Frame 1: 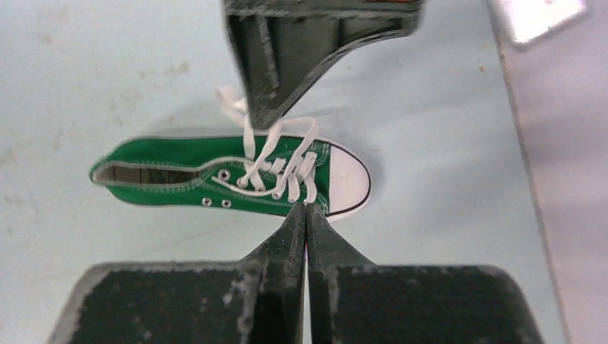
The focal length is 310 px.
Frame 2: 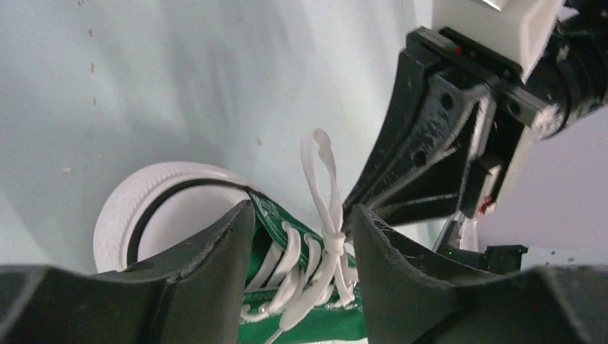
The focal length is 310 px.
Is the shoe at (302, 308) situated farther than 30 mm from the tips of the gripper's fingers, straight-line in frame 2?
Yes.
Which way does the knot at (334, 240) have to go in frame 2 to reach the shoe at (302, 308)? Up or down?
down
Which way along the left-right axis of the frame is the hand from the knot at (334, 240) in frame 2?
left
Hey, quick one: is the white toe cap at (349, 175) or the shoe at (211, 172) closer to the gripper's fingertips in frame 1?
shoe
